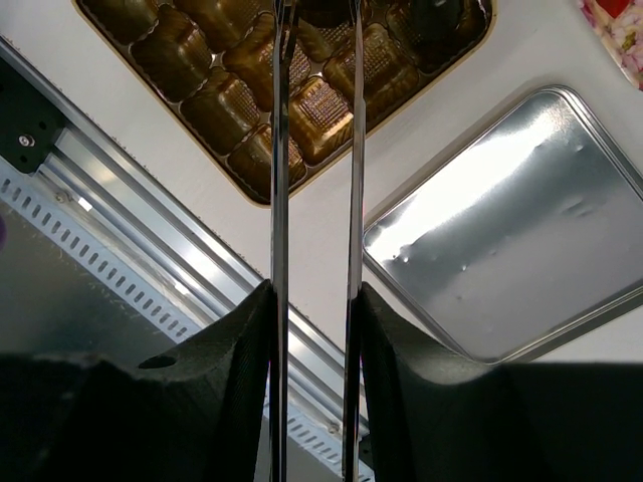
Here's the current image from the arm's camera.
the pink tray located at <615, 19> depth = 9 inches
the pink tray located at <615, 19> lateral side = right
